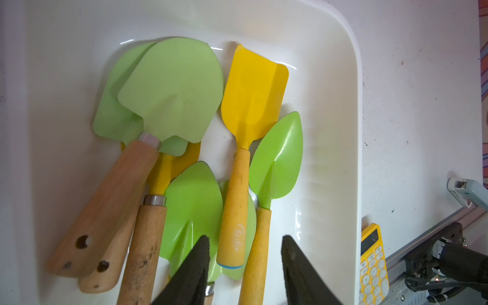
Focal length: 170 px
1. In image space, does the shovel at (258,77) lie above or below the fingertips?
The shovel at (258,77) appears above the fingertips in the picture.
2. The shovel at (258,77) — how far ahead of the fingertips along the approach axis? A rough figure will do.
Estimated 13cm.
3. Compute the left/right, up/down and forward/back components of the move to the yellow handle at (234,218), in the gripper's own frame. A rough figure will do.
Shift 1cm to the left, 3cm down and 5cm forward.
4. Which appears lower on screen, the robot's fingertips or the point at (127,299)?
The point at (127,299) is lower in the image.
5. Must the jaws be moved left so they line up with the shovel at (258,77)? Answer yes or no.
no
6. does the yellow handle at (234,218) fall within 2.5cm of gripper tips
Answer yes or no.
no
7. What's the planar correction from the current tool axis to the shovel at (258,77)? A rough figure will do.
Aligning the claw with the shovel at (258,77) in the end effector's frame takes 1cm to the right and 7cm up.
